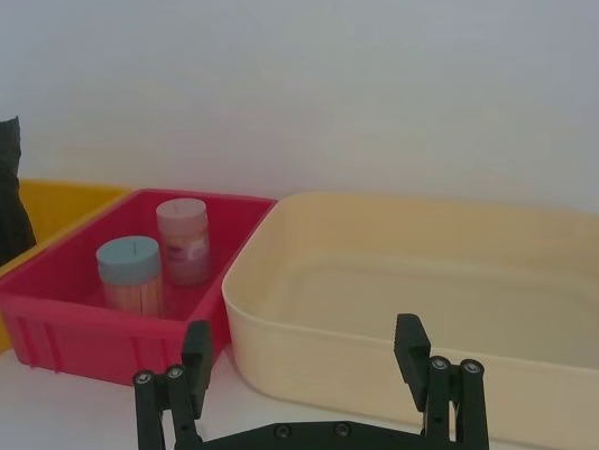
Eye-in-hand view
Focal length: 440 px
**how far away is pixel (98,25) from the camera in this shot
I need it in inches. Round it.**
About 20 in

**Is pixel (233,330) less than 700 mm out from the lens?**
Yep

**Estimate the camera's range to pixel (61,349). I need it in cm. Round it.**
About 33 cm

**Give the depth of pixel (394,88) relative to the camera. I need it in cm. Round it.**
About 47 cm

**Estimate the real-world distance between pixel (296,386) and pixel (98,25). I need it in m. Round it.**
About 0.46 m

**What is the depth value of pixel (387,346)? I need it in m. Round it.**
About 0.27 m

